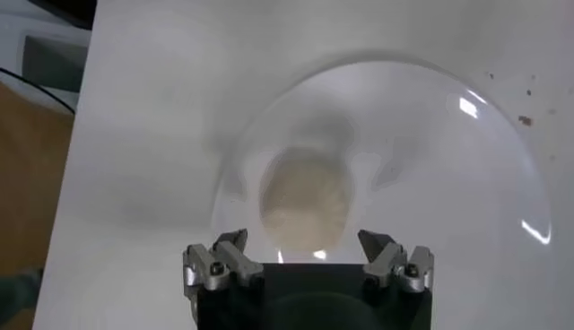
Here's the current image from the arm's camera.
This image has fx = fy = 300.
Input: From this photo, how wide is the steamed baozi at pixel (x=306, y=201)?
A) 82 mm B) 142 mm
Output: A)
